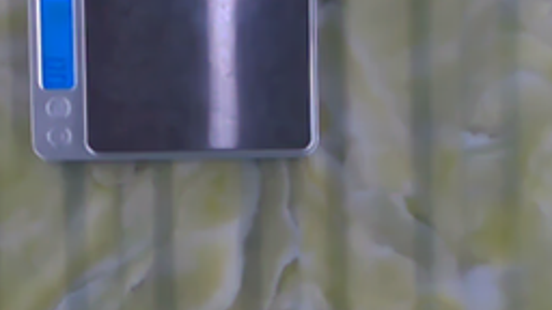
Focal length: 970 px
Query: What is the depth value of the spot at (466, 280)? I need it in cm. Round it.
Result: 45
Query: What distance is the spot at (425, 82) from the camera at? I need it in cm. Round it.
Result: 45
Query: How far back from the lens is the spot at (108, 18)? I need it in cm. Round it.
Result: 44
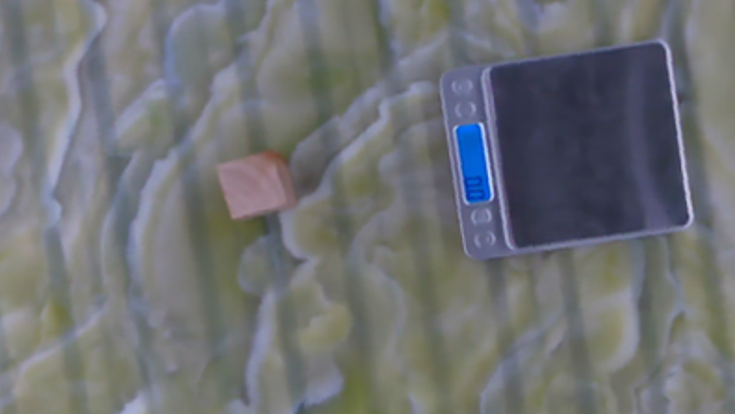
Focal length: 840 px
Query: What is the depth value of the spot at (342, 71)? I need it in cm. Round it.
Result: 48
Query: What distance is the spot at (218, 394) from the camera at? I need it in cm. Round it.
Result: 48
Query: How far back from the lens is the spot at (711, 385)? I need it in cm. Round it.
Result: 46
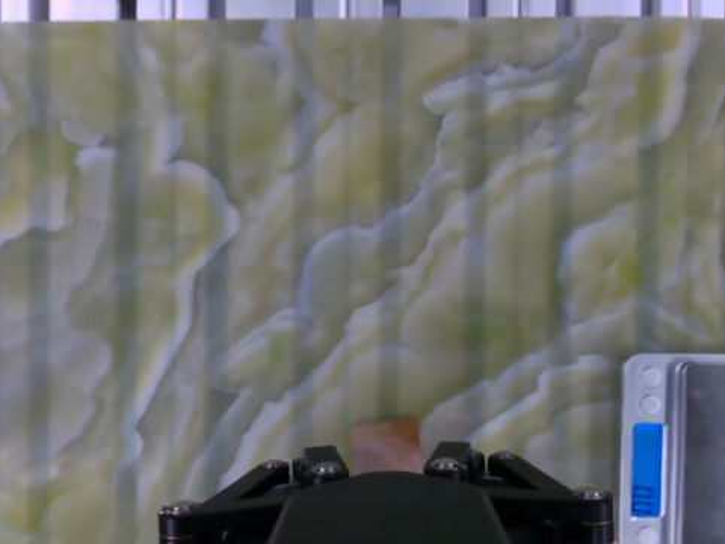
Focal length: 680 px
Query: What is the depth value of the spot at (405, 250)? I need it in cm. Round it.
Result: 32
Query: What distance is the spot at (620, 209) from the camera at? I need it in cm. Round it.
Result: 31
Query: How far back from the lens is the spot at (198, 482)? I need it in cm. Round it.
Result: 32
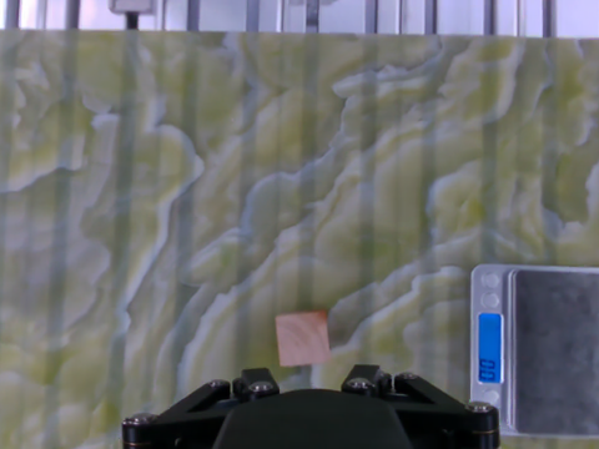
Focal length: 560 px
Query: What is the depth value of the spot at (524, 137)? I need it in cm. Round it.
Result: 38
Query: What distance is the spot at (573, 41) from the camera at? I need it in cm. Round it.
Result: 38
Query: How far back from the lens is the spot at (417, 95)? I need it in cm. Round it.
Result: 38
